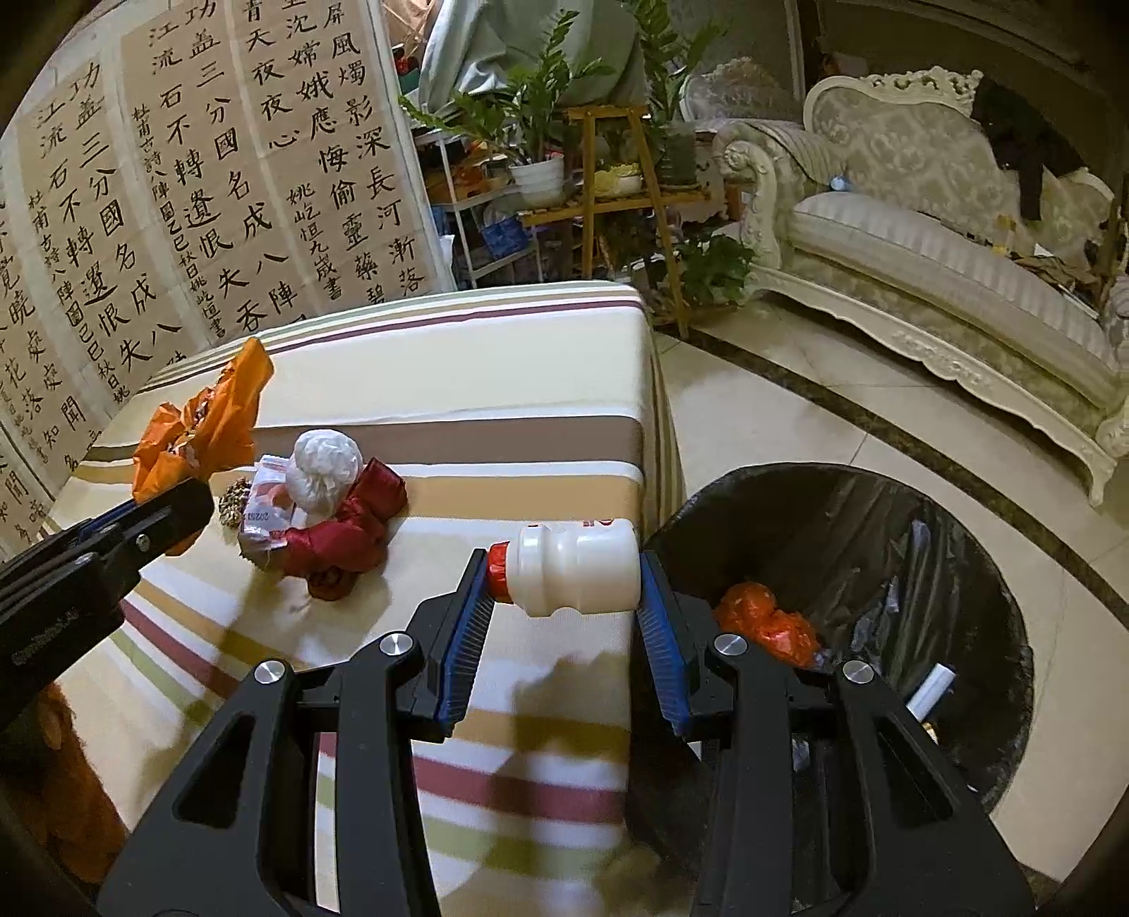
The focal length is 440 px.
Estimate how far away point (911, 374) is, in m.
1.100
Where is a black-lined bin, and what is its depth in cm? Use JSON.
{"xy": [883, 537], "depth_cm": 24.0}
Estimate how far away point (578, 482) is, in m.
0.185
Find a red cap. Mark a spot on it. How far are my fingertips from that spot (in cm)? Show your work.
Where the fingertips would meet: at (570, 576), depth ~ 12.9 cm
Red cap: at (499, 571), depth ~ 11.1 cm
Ahead = object depth - fingertip depth = 11.1 - 12.9 = -1.8 cm
Right of the fingertips ~ -1.9 cm
Down from the fingertips ~ -0.6 cm
Total distance = sqrt(ahead**2 + right**2 + down**2) = sqrt((-1.8)**2 + (-1.9)**2 + (-0.6)**2) = 2.7 cm
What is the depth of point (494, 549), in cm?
11.6
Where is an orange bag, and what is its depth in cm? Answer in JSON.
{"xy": [766, 625], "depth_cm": 25.2}
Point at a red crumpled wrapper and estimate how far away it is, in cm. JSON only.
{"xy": [346, 537], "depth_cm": 14.8}
